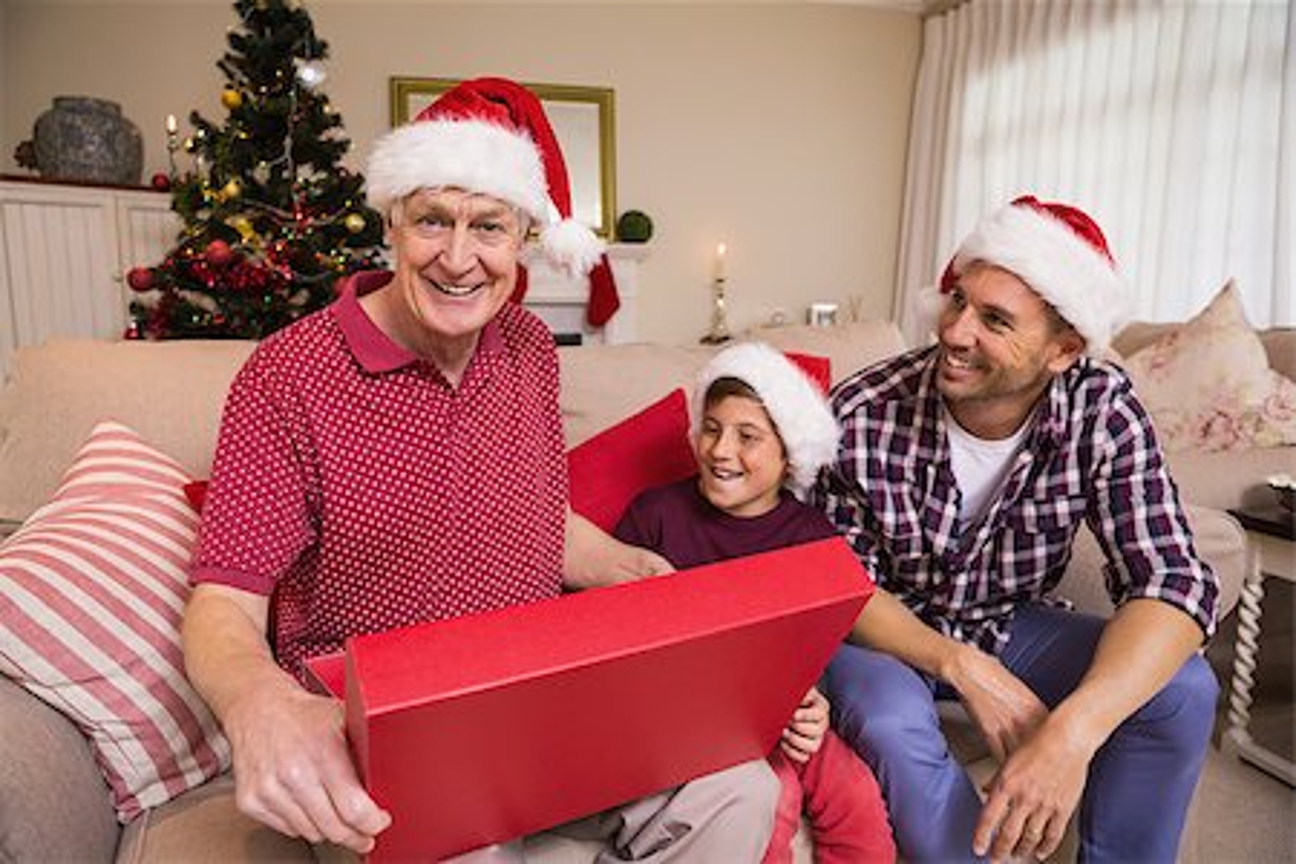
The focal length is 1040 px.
### Depth estimate for the red cushion at (632,459), please. Tell me briefly.
Estimated at 1.77 m.

### Pixel (122,404) nearer to the lens than the red polka dot shirt at (387,479)? Reply YES or NO.
NO.

### Could you check which is nearer to the camera, pixel (496,205) or the plaid shirt at (1020,516)? Tell me briefly.
It looks like pixel (496,205) is nearer.

